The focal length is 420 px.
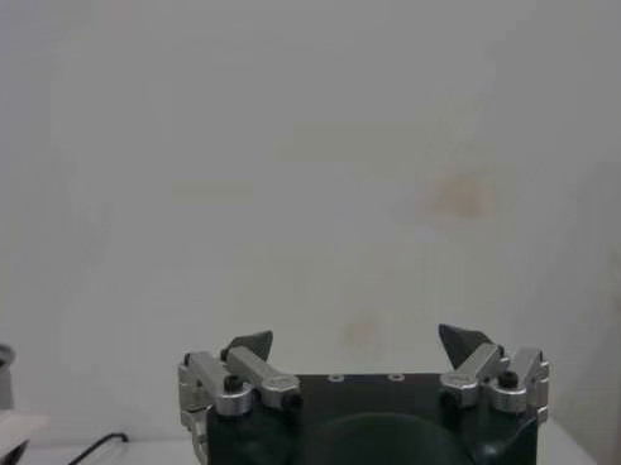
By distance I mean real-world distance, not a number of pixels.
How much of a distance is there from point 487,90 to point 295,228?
320mm

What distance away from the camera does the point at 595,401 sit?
1.865 feet

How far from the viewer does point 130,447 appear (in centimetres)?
60.2

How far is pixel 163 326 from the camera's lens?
60.7 centimetres

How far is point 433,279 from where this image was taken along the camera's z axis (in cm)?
57.4

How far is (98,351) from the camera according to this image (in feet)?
2.027

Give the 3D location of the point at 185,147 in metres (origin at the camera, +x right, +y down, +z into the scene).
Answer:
(-0.170, -0.117, 0.584)

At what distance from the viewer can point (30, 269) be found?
0.619m

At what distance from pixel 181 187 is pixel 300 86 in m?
0.214

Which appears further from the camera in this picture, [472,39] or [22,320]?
[22,320]

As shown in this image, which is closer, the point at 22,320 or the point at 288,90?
the point at 288,90

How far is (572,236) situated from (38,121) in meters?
0.758

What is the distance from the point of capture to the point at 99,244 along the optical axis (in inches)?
23.84

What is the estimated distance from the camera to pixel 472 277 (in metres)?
0.570

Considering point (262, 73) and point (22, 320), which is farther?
point (22, 320)

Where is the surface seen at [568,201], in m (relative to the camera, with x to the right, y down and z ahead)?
(0.357, -0.043, 0.553)

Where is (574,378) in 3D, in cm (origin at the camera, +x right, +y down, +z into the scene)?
(38.1, 21.0, 56.9)

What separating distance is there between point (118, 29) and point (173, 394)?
513 millimetres

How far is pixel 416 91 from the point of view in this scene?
555 millimetres

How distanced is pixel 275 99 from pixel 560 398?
588 millimetres

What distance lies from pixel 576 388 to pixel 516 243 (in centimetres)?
23.2
